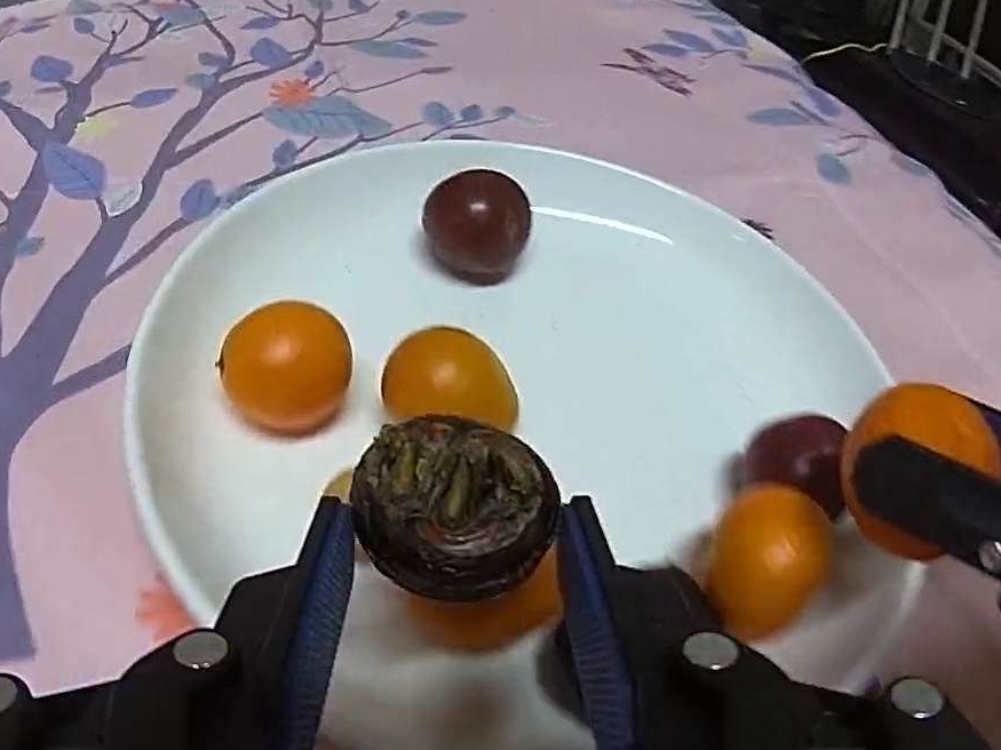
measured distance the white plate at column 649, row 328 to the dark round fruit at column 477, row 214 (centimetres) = 8.0
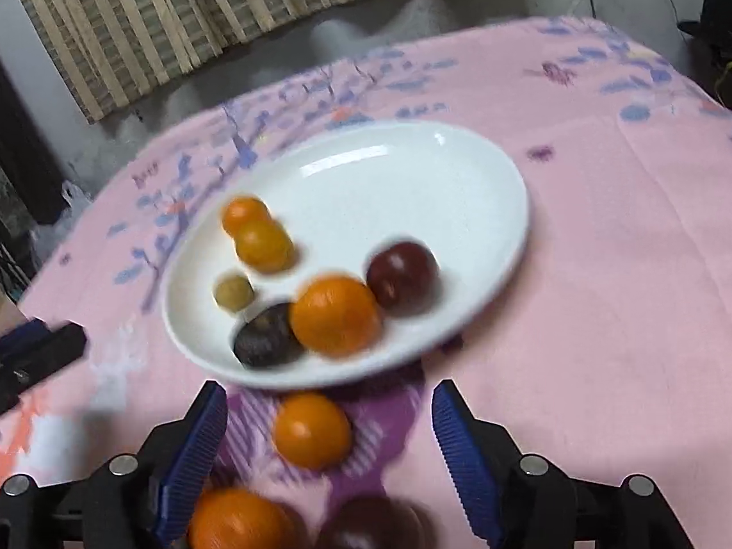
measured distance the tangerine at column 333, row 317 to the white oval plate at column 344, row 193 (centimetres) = 16.0
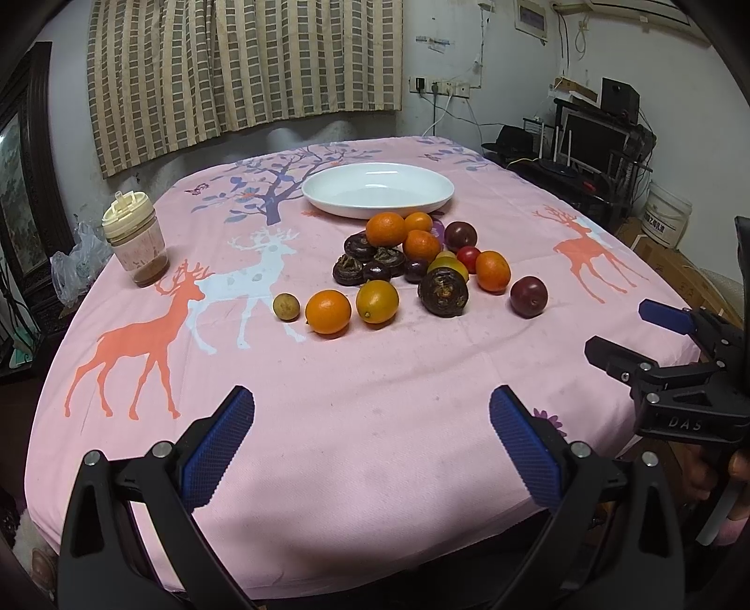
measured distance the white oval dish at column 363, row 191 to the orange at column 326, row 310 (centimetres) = 33.9
